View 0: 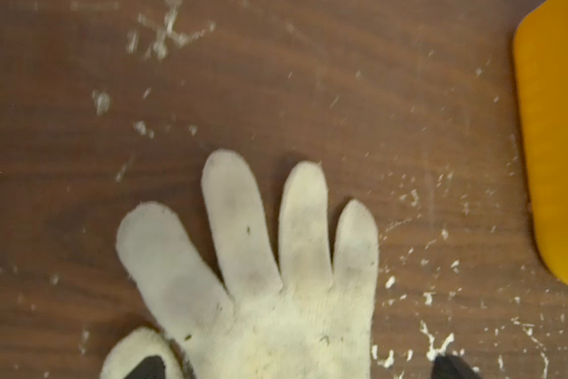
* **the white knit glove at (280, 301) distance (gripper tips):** 3 inches.
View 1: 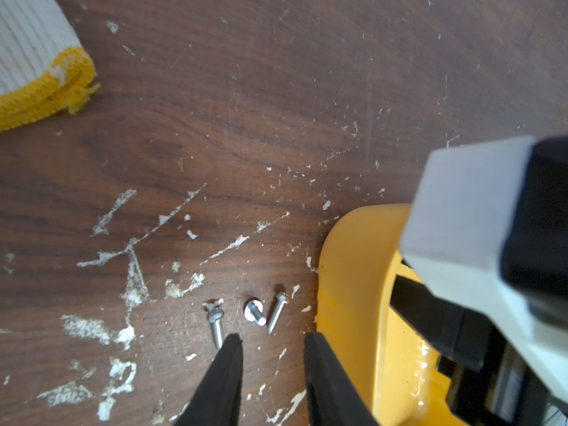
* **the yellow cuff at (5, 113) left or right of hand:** Left.
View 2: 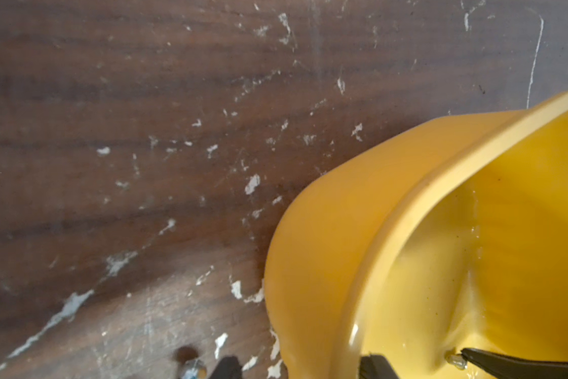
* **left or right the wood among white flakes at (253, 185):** Left.
